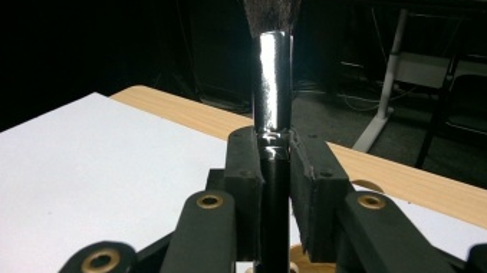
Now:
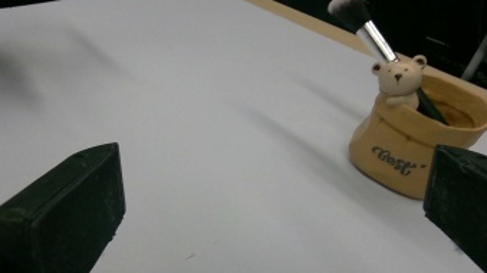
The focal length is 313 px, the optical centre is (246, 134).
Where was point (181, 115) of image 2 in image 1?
out of view
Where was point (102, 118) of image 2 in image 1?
out of view
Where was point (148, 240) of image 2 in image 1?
out of view
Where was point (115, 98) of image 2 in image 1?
out of view
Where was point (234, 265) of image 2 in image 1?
out of view
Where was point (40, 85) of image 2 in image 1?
out of view
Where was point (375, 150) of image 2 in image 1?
out of view
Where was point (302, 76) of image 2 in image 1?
hidden
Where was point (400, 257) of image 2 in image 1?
out of view
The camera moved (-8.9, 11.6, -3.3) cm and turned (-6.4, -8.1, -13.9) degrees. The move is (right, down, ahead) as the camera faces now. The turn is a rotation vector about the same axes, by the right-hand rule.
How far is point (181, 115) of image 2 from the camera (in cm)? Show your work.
In image 1: out of view, so can't triangulate
Depth by eye ≈ 31.8 cm
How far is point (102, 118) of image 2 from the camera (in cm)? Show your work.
In image 1: out of view, so can't triangulate
Depth by eye ≈ 30.5 cm
